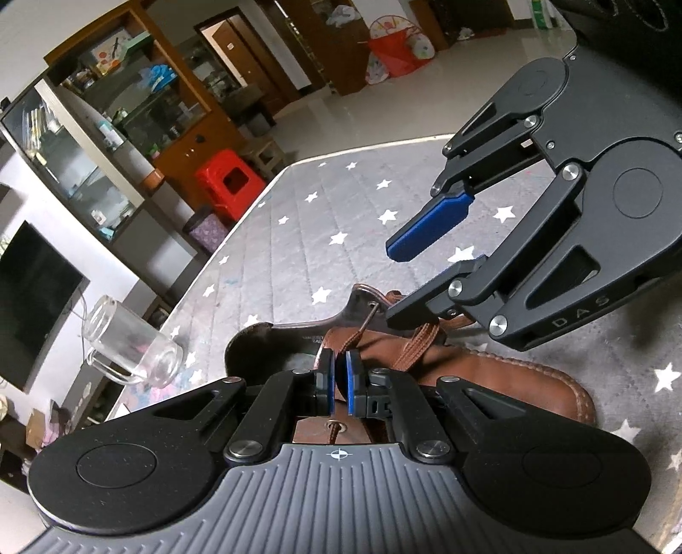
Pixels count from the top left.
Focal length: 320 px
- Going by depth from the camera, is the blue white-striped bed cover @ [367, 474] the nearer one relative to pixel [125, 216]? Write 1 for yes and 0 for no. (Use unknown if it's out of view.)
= unknown
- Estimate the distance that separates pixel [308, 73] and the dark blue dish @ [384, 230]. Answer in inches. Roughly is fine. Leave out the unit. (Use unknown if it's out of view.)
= unknown
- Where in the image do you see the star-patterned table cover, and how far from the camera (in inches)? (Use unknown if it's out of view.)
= [299, 239], 17 inches
